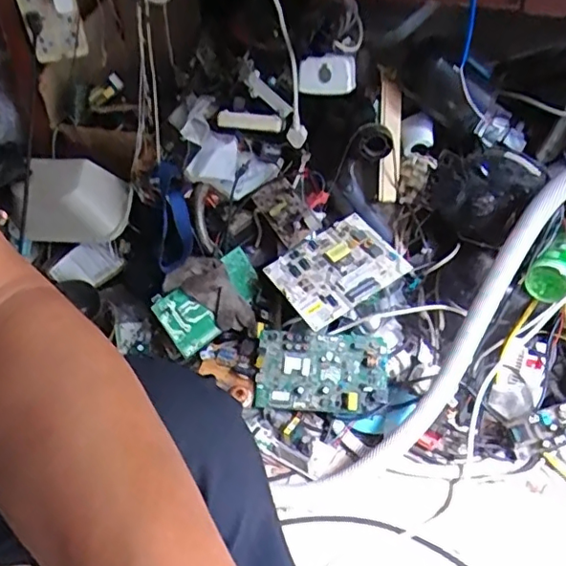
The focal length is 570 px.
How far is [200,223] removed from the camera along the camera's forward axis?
97.9cm

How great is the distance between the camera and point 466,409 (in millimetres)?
949

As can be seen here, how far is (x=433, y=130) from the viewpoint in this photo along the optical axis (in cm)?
99.1

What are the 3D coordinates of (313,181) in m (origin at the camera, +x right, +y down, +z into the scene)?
(0.055, -0.187, 1.053)

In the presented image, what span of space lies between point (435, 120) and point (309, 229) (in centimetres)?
29.9

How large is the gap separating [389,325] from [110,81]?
2.160 feet

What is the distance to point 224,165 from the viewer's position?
39.35 inches

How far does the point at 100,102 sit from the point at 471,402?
0.832m

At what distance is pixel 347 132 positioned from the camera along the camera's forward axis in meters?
0.984

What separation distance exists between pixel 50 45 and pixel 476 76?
714 mm

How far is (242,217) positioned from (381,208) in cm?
26.3

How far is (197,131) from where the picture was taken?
0.967 meters

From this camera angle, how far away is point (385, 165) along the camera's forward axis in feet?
3.226

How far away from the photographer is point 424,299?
1.044 meters

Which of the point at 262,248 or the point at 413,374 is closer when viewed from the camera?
the point at 413,374

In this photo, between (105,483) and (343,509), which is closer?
(105,483)

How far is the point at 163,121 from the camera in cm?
93.3

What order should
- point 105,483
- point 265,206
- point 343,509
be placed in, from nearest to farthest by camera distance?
point 105,483
point 343,509
point 265,206

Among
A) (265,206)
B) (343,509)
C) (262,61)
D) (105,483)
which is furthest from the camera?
(265,206)

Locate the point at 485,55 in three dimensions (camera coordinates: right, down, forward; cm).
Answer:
(32.0, -35.9, 90.7)

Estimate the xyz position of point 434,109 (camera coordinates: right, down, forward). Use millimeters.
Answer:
(268, -307, 1014)

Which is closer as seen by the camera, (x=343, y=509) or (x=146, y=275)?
(x=343, y=509)

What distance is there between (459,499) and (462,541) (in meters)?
0.063
